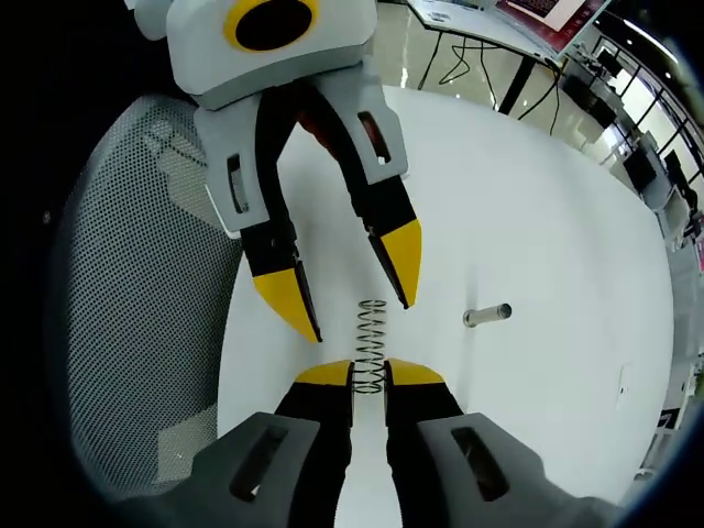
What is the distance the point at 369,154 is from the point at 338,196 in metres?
0.14

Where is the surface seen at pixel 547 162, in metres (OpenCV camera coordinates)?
(0.316, -0.167, 0.275)

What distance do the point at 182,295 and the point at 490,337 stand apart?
299 mm

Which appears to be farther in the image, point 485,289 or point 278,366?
point 485,289

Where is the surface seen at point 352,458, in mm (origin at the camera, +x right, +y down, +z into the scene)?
(-7, 174, 151)

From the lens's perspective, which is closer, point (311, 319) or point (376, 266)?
point (311, 319)

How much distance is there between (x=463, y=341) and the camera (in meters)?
0.19

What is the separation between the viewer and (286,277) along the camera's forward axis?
0.10 metres

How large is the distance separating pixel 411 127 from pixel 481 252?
0.627 feet

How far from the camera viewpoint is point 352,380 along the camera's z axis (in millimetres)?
92

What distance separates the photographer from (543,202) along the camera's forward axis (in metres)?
0.24

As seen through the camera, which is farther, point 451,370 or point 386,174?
point 451,370

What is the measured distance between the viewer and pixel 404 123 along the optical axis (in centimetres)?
27.9

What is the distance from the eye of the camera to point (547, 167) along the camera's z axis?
0.887 feet

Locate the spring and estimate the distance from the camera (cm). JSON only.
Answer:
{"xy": [373, 331], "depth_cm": 18.8}

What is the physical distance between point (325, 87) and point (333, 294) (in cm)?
16.1

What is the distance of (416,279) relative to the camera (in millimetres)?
119

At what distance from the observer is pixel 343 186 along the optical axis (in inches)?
9.41
